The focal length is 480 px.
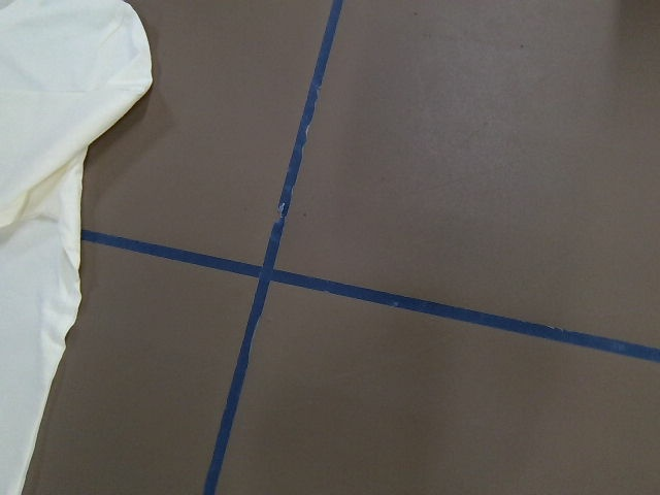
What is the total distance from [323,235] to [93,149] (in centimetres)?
24.5

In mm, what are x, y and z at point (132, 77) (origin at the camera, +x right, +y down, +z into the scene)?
(-193, -163, 463)

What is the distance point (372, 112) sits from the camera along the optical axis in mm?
426

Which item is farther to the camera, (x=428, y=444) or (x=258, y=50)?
(x=258, y=50)

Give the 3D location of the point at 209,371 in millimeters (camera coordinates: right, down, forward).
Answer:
(-101, 105, 396)

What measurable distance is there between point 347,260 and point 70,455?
0.28 m

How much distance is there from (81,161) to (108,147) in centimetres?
2.7

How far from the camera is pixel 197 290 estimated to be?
1.355 feet

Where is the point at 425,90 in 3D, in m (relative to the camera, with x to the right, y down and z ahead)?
(0.084, -0.139, 0.424)

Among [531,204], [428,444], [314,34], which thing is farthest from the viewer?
[314,34]

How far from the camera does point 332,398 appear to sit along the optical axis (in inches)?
14.90

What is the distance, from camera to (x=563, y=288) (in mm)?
373

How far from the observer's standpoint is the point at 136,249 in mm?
430

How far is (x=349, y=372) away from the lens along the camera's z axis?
381 millimetres

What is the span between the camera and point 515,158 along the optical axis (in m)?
0.40

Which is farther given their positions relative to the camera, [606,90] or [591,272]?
[606,90]

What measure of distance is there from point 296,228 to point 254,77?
15.5cm

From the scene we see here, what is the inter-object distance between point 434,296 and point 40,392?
0.35 metres

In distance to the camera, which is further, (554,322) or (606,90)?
(606,90)

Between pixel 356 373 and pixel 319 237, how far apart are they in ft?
0.38

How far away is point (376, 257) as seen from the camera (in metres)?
0.40

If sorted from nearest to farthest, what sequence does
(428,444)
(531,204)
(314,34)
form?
(428,444) → (531,204) → (314,34)

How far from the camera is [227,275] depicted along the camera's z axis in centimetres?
41.2
